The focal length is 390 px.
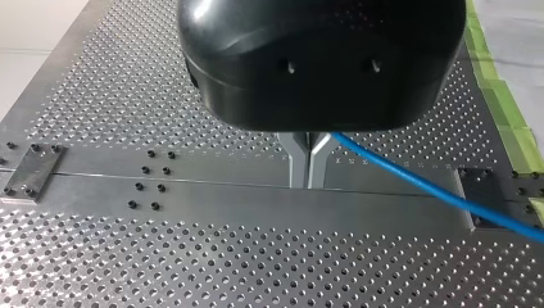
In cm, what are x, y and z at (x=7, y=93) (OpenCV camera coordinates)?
(-46.2, -12.5, 66.9)

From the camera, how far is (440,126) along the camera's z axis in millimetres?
624

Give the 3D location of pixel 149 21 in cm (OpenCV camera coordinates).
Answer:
(-26.2, -29.9, 80.9)

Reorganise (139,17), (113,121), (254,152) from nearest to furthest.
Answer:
(254,152) < (113,121) < (139,17)

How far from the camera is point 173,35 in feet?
2.554

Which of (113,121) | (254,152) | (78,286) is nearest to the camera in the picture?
(78,286)

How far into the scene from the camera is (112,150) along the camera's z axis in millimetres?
582

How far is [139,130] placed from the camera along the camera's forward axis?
610 millimetres

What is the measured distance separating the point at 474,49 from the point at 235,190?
0.557 meters

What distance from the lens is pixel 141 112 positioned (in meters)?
0.636

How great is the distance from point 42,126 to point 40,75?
137mm

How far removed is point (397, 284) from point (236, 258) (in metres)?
0.192

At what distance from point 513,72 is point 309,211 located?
1.631ft

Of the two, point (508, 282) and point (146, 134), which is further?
point (146, 134)

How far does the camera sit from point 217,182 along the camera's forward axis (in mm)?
546

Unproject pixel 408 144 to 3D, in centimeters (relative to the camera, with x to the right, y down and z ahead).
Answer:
(20.2, -3.3, 59.7)

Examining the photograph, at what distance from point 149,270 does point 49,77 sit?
0.436 m

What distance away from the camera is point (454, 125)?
62.5 centimetres

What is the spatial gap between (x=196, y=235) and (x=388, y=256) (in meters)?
0.239

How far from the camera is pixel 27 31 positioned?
790 mm

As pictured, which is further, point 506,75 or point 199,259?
point 506,75

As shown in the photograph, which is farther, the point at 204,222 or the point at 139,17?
the point at 139,17

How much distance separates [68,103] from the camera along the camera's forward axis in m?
0.646
